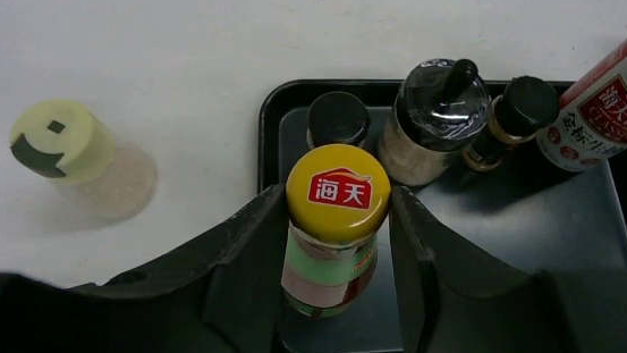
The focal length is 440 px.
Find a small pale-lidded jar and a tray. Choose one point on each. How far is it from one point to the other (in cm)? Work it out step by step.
Small pale-lidded jar: pixel (104, 174), depth ≈ 29.2 cm
Tray: pixel (595, 219), depth ≈ 39.7 cm
Offset across the image ≈ 38.8 cm
Depth offset = 39.7 - 29.2 = 10.5 cm
Total distance = √(offset across the image² + depth offset²) = √(38.8² + 10.5²) = 40.2 cm
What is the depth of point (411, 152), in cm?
32.7
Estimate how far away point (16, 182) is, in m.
0.355
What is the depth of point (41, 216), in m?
0.348
